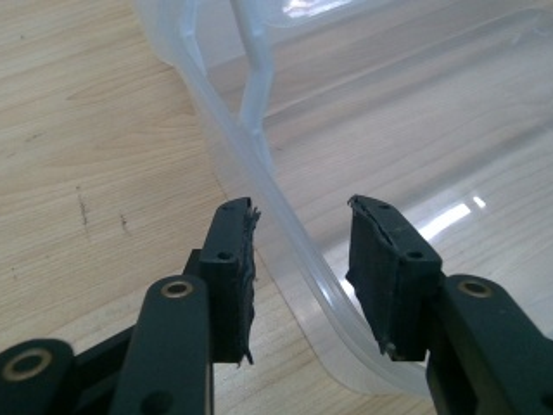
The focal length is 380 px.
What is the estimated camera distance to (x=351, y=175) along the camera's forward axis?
231mm

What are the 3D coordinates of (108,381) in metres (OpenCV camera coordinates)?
(-0.028, 0.029, 0.062)

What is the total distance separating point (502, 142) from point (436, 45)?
0.10 m

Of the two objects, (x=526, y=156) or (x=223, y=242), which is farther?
(x=526, y=156)

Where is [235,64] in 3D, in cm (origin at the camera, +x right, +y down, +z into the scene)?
(-3.1, -10.8, 28.2)

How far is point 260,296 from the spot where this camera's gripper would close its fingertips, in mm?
90

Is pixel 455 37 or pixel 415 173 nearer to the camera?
pixel 415 173

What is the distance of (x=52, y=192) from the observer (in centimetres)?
22.5

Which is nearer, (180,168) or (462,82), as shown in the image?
(180,168)

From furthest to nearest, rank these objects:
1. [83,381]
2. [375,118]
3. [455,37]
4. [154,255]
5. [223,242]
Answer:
[455,37]
[375,118]
[154,255]
[223,242]
[83,381]

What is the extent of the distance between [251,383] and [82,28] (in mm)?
304

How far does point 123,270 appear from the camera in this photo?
0.20m

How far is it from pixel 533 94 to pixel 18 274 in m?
0.35

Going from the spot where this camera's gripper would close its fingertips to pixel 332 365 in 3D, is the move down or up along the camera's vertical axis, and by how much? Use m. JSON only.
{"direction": "down", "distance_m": 0.068}

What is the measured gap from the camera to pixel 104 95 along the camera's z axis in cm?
26.6

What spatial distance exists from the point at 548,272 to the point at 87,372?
8.78 inches

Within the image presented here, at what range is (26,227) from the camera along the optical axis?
0.702 ft

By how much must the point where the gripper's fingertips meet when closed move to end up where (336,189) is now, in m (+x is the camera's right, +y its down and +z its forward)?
(0.030, -0.018, 0.113)

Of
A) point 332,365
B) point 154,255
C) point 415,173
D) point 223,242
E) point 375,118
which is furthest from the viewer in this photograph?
point 375,118

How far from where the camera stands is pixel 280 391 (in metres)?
0.17

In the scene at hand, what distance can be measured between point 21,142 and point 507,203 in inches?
12.17

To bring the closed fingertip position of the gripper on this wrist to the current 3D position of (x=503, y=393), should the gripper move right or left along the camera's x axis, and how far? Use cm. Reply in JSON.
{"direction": "right", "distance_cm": 2.4}

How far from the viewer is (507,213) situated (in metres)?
0.22

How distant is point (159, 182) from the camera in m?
0.23

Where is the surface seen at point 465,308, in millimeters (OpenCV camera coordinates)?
(33, 17, 66)

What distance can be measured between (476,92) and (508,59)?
0.05 metres

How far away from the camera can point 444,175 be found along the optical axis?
0.23 metres
